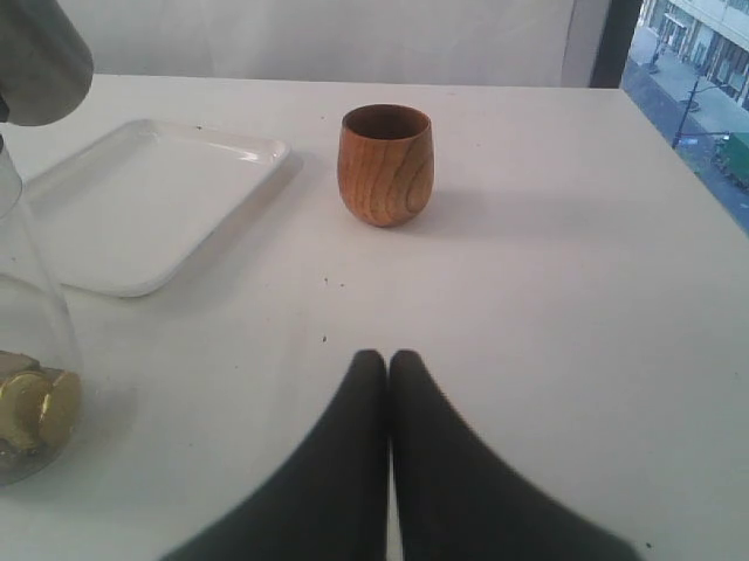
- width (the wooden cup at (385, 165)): 7.3 cm
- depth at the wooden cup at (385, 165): 41.6 cm
